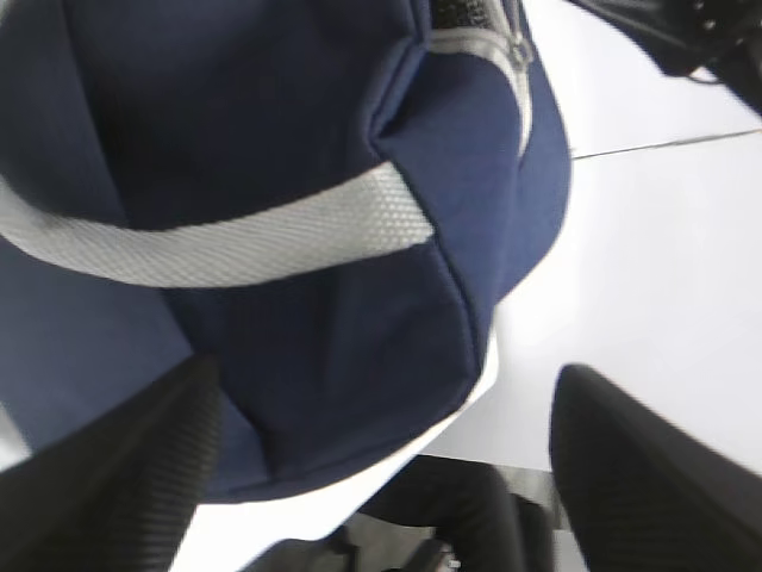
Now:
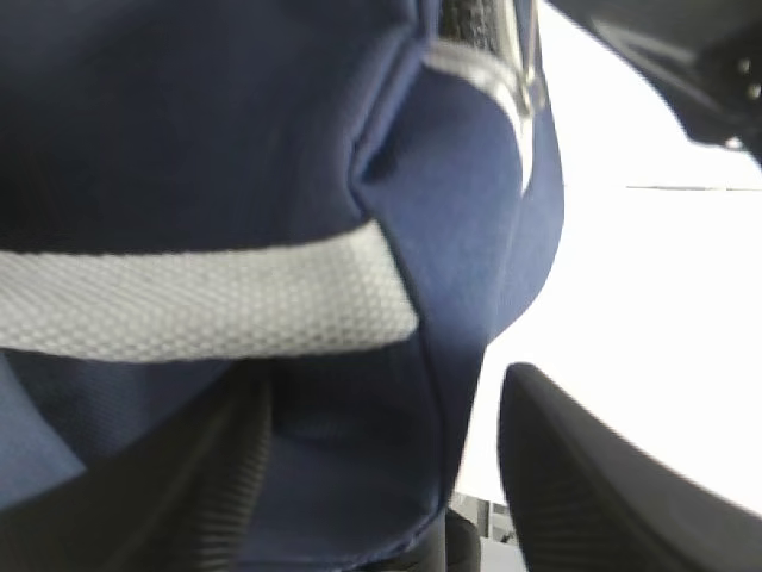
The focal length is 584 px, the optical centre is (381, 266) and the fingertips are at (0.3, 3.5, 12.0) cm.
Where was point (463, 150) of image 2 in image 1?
[465, 104]
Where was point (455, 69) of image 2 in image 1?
[457, 48]
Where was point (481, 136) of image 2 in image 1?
[481, 91]
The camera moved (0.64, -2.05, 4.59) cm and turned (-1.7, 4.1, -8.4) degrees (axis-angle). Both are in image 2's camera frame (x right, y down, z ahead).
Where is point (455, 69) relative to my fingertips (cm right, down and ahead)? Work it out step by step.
Match in image 1: (457, 48)
Lens distortion: small, but there's too little parallax to triangulate reliably
Depth by eye ≈ 10.4 cm
Right of the camera = (x - centre x) × depth / focal length = (455 - 381) × 10.4 / 584 = 1.3 cm
Down from the camera = (y - centre y) × depth / focal length = (69 - 266) × 10.4 / 584 = -3.5 cm
Offset = (right, down, depth) - fingertips = (1.3, -3.5, 10.4) - (0.3, 3.5, 12.0) = (1.0, -7.0, -1.6) cm
Between the fingers? no
